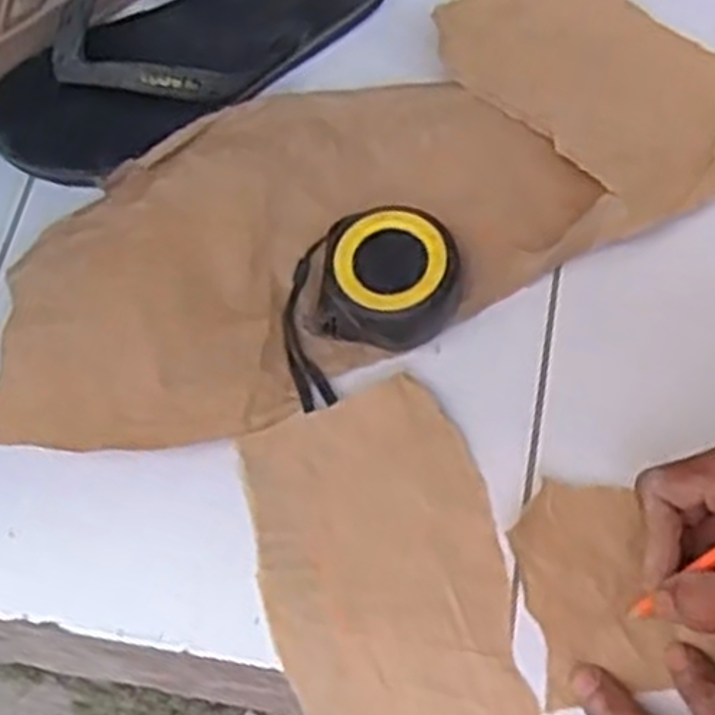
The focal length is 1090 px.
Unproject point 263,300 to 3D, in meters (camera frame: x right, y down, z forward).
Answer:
(-0.050, -0.030, 0.577)

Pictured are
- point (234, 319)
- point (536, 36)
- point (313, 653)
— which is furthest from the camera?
point (536, 36)

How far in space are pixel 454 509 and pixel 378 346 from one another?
0.306ft

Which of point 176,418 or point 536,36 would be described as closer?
point 176,418

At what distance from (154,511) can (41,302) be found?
0.390ft

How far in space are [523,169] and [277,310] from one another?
0.523 feet

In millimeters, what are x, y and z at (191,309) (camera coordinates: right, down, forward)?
(-86, -25, 568)

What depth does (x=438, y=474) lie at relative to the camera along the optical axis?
1.798 feet

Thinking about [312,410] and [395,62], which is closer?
[312,410]

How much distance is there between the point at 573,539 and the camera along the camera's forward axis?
52.6cm

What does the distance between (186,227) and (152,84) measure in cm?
7.9

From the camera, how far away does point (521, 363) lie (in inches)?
22.52

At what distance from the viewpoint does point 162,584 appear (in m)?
0.543

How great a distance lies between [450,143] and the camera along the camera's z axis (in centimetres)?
60.7

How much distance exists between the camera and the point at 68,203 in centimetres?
61.9

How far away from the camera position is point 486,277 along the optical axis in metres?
0.588

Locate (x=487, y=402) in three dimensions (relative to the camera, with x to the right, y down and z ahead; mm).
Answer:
(67, 23, 561)

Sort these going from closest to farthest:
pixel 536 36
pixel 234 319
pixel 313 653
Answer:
1. pixel 313 653
2. pixel 234 319
3. pixel 536 36

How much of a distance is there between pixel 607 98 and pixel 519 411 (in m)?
0.197

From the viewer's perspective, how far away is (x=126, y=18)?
639mm

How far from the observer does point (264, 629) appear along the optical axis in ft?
1.723

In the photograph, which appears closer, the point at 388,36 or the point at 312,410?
the point at 312,410

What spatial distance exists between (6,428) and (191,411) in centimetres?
8.6
